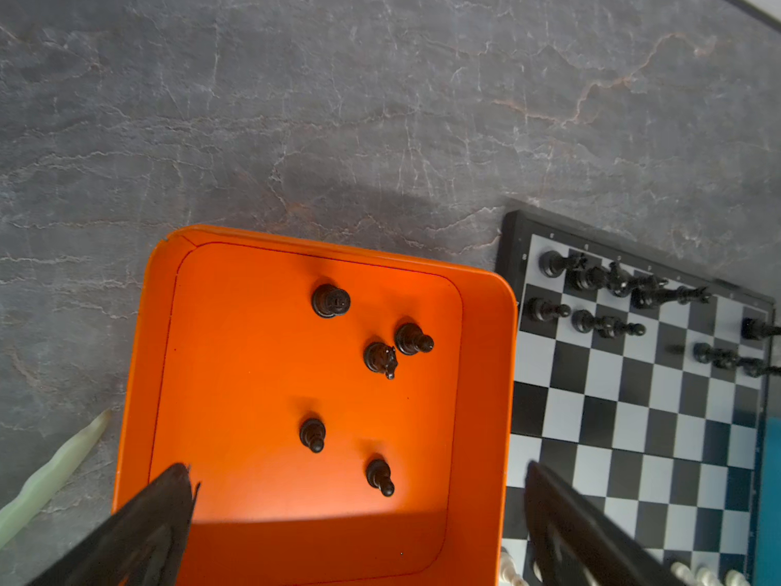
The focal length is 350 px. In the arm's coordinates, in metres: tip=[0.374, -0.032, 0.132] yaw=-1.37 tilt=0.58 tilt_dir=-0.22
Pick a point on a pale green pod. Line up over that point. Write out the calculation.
Pale green pod: pixel (27, 497)
Going straight down, the gripper lands at: (303, 383)
Gap right in the picture ≈ -0.121 m
Gap up in the picture ≈ -0.033 m
Picture right, in the arm's axes = (cos(yaw), sin(yaw)) = (cos(-1.37), sin(-1.37)) = (0.199, -0.980)
Picture up, in the arm's axes = (-sin(yaw), cos(yaw)) = (0.980, 0.199)
Move = gap right × picture right + gap up × picture up = -0.121 × (0.199, -0.980) + (-0.033) × (0.980, 0.199) = (-0.056, 0.112) m
New position = tip + move = (0.374, -0.032) + (-0.056, 0.112) = (0.318, 0.080) m
Length of the move = √((-0.056)² + 0.112²) = 0.125 m
Lined up to begin with (within 0.02 m)? 0.125 ≥ 0.02, so no
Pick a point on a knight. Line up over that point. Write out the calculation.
Knight: pixel (380, 357)
Going straight down, the gripper lands at: (303, 383)
Gap right in the picture ≈ 0.042 m
Gap up in the picture ≈ 0.016 m
Picture right, in the arm's axes = (cos(yaw), sin(yaw)) = (cos(-1.37), sin(-1.37)) = (0.199, -0.980)
Picture up, in the arm's axes = (-sin(yaw), cos(yaw)) = (0.980, 0.199)
Move = gap right × picture right + gap up × picture up = 0.042 × (0.199, -0.980) + 0.016 × (0.980, 0.199) = (0.024, -0.038) m
New position = tip + move = (0.374, -0.032) + (0.024, -0.038) = (0.398, -0.070) m
Length of the move = √(0.024² + (-0.038)²) = 0.045 m
Lined up to begin with (within 0.02 m)? 0.045 ≥ 0.02, so no
